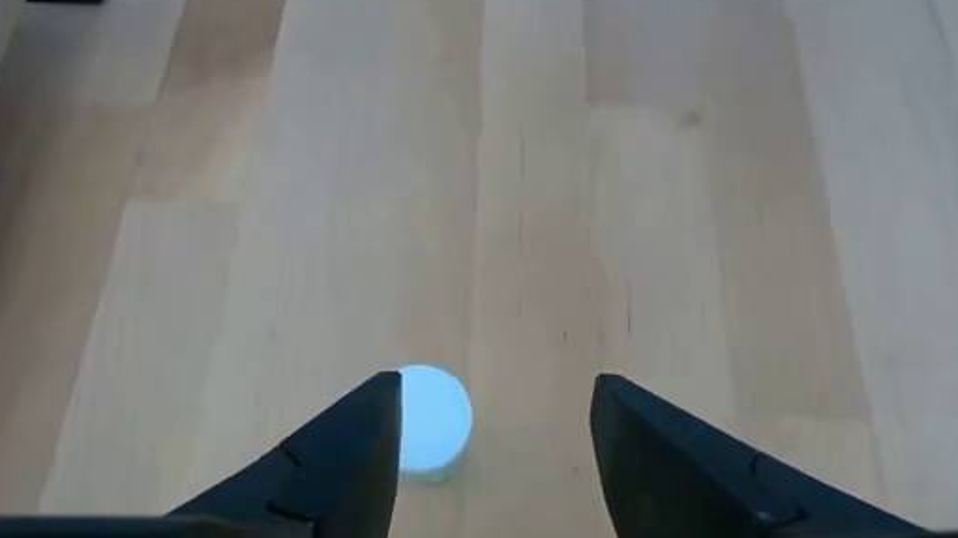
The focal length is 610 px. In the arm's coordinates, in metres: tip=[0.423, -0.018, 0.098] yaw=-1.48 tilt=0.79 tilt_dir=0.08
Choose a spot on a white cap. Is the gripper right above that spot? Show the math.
White cap: at (437, 415)
Spot straight below the gripper: (474, 489)
Gap right in the image ≈ -0.012 m
Gap up in the image ≈ 0.008 m
Image right, in the arm's axes = (cos(yaw), sin(yaw)) = (cos(-1.48), sin(-1.48)) = (0.091, -0.996)
Image up, in the arm's axes = (-sin(yaw), cos(yaw)) = (0.996, 0.091)
Move = gap right * image right + gap up * image up = -0.012 * (0.091, -0.996) + 0.008 * (0.996, 0.091) = (0.007, 0.013) m
New position = tip + move = (0.423, -0.018) + (0.007, 0.013) = (0.430, -0.005) m
Distance to move = sqrt(0.007^2 + 0.013^2) = 0.015 m
Lined up (within 0.02 m)? 0.015 < 0.02, so yes
